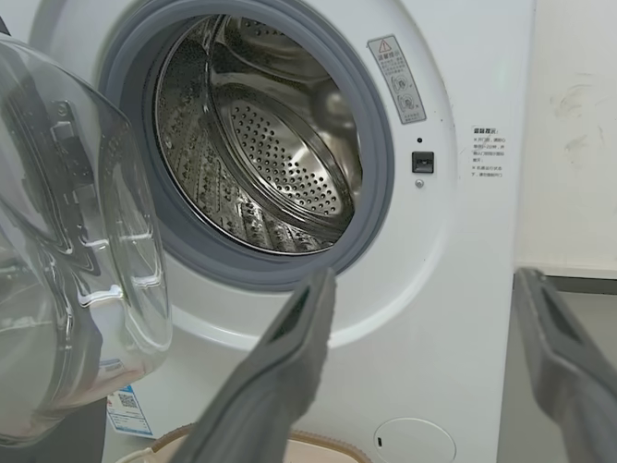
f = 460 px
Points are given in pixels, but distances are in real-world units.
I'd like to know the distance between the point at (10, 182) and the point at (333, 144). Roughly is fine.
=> around 24 in
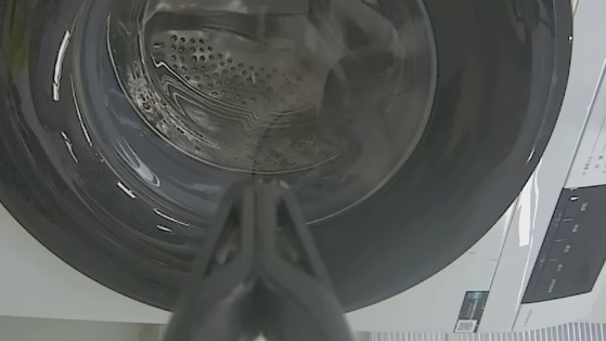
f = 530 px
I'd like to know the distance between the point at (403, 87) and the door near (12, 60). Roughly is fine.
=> around 13 in
